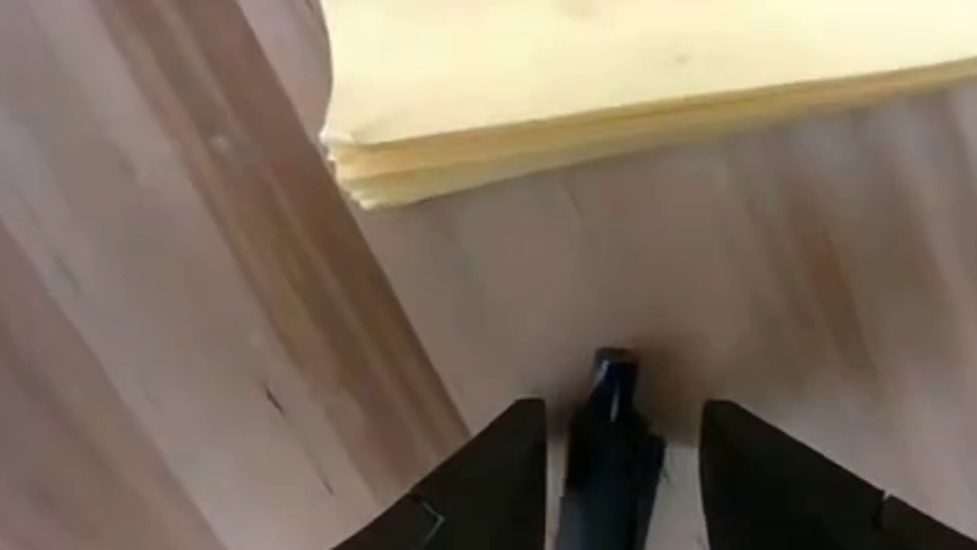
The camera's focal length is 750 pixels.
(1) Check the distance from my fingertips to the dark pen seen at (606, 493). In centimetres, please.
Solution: The straight-line distance between the gripper tips and the dark pen seen at (606, 493) is 0.9cm.
